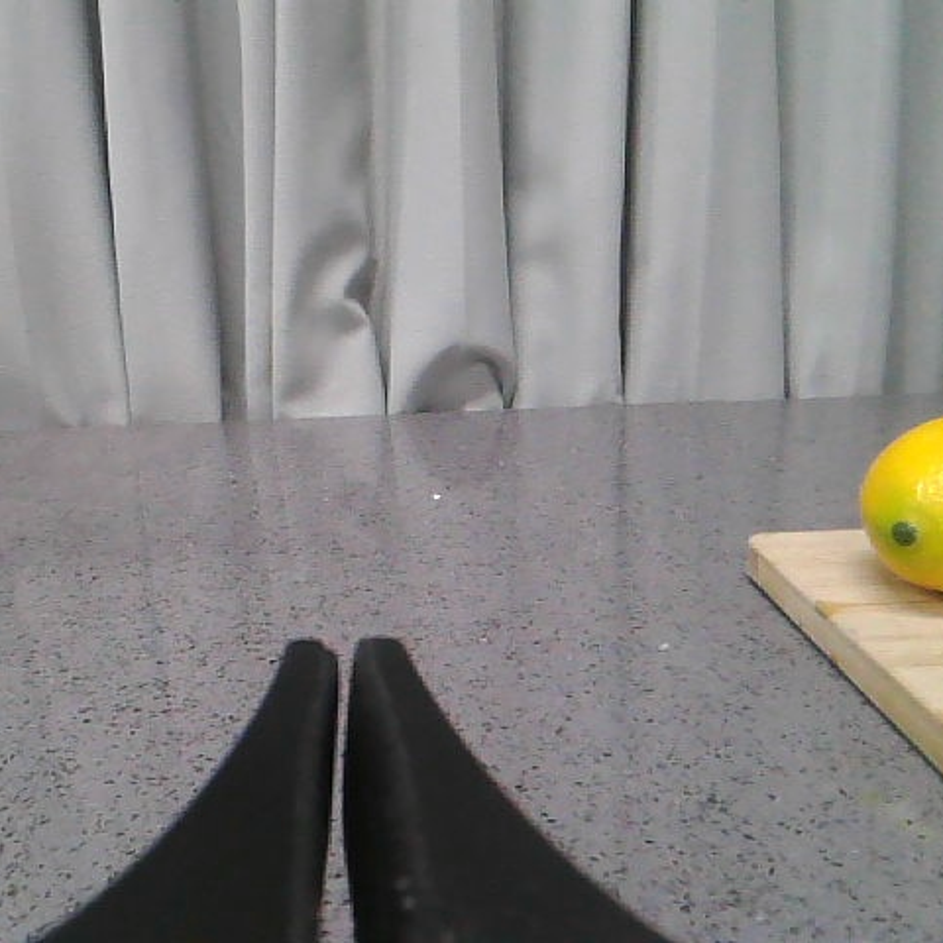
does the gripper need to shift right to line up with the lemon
Yes.
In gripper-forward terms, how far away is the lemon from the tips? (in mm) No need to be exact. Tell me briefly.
Close to 199 millimeters.
